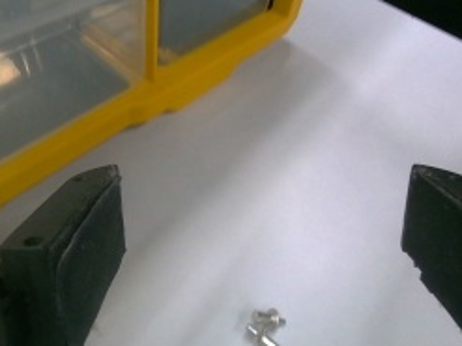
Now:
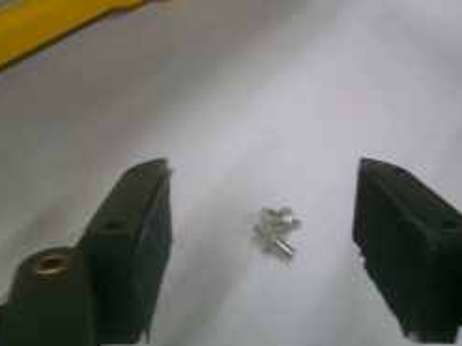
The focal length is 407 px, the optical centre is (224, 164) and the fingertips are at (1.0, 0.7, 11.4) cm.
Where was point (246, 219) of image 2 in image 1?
[238, 318]
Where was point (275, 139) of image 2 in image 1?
[265, 243]
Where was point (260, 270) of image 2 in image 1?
out of view
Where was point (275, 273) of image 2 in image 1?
out of view
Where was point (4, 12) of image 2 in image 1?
[43, 141]
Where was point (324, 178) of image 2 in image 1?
[306, 279]
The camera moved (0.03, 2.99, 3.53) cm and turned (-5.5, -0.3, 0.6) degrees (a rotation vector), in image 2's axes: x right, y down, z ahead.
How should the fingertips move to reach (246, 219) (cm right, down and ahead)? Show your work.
In image 1: (238, 318)
Lens distortion: small
Without the rotation = (238, 318) rotated by (5.5, 0.3, -0.6) degrees = (241, 275)
Parallax in y = 275 - 219 = 56 px
Pixels from centre = 275 - 164 = 111 px
Depth = (focal length · move down - pixels from centre · move ahead) / parallax = (407 · 2.99 - 111 · 3.53) / 56 = (1216.93 - 391.83) / 56 = 825.1 / 56 = 14.7 cm
Right of the camera = (x - centre x) · depth / focal length = (246 - 224) · 14.7 / 407 = 0.8 cm
Down from the camera = (y - centre y) · depth / focal length = (219 - 164) · 14.7 / 407 = 2.0 cm
Offset = (right, down, depth) - fingertips = (0.8, 2.0, 14.7) - (1.0, 0.7, 11.4) = (-0.2, 1.3, 3.3) cm
Is that point where the fingertips would close? no
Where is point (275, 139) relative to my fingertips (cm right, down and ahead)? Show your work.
In image 1: (265, 243)
Lens distortion: small
Without the rotation = (265, 243) rotated by (5.5, 0.3, -0.6) degrees = (267, 203)
Parallax in y = 203 - 139 = 64 px
Pixels from centre = 203 - 164 = 39 px
Depth = (focal length · move down - pixels from centre · move ahead) / parallax = (407 · 2.99 - 39 · 3.53) / 64 = (1216.93 - 137.67) / 64 = 1079.26 / 64 = 16.9 cm
Right of the camera = (x - centre x) · depth / focal length = (275 - 224) · 16.9 / 407 = 2.1 cm
Down from the camera = (y - centre y) · depth / focal length = (139 - 164) · 16.9 / 407 = -1.0 cm
Offset = (right, down, depth) - fingertips = (2.1, -1.0, 16.9) - (1.0, 0.7, 11.4) = (1.1, -1.7, 5.5) cm
Is that point where the fingertips would close? no
